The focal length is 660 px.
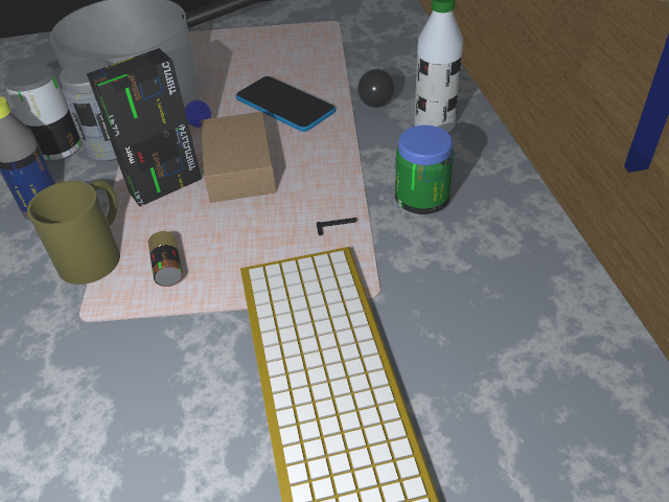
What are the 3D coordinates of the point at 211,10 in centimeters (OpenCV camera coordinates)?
(-18.6, -36.4, 99.5)

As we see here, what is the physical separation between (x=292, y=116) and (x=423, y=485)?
23.38 inches

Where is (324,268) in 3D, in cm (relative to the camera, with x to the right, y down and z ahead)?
(-1.1, 2.0, 74.5)

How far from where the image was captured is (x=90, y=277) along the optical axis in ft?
2.508

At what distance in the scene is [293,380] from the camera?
642 millimetres

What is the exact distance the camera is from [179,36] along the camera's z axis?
37.77 inches

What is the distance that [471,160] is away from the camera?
35.43 inches

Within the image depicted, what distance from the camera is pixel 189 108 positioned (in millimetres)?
956

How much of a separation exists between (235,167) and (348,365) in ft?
1.055

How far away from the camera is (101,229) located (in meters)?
0.745

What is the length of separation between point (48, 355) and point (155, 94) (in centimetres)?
32.1

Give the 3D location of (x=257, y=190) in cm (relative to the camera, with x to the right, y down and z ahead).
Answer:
(-10.1, -7.9, 86.0)

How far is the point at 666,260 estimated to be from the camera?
1.954 meters

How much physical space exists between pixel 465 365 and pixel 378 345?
3.55 inches

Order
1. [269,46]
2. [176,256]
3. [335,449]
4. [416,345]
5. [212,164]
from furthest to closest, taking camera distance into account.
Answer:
[269,46], [212,164], [176,256], [416,345], [335,449]

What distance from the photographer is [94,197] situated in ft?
2.399

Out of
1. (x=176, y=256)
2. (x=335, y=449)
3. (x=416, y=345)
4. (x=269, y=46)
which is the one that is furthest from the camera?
(x=269, y=46)

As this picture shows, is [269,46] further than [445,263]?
Yes

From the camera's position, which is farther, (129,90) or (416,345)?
(129,90)

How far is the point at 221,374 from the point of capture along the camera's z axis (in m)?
0.673

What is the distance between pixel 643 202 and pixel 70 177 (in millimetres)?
1842

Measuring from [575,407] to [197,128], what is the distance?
2.148 ft
